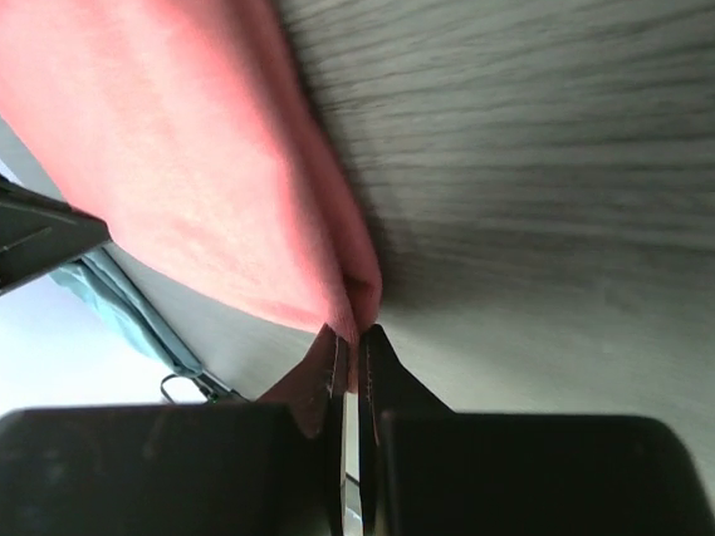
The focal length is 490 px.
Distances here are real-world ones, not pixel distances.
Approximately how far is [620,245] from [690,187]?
0.015m

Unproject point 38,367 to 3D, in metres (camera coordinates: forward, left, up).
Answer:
(0.757, 0.491, -0.153)

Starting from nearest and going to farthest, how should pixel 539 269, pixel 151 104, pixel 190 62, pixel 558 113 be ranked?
pixel 558 113 < pixel 539 269 < pixel 190 62 < pixel 151 104

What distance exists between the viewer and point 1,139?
53.1cm

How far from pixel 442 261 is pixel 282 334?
6.24 inches

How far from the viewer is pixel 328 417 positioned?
0.074 metres

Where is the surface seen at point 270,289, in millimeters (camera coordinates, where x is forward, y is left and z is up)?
(171, 30, -7)

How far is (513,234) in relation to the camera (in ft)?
0.305

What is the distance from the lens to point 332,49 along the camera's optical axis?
9.3 centimetres

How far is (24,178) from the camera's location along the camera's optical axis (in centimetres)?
59.7

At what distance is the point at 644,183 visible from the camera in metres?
0.068

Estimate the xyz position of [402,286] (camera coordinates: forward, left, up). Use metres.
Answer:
(0.136, -0.013, -0.005)

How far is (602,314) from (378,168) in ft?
0.177

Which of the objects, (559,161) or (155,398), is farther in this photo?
(155,398)

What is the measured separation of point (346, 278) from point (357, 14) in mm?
71

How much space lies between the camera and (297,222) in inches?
4.91

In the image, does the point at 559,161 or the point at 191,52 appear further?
the point at 191,52

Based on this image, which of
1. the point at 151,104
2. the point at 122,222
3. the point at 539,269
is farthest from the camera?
the point at 122,222

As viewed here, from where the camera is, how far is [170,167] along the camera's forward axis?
16.8cm

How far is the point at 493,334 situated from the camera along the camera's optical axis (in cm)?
12.1

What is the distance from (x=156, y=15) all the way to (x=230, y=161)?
38 mm

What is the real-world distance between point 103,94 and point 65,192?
16.0 cm

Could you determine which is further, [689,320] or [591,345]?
[591,345]
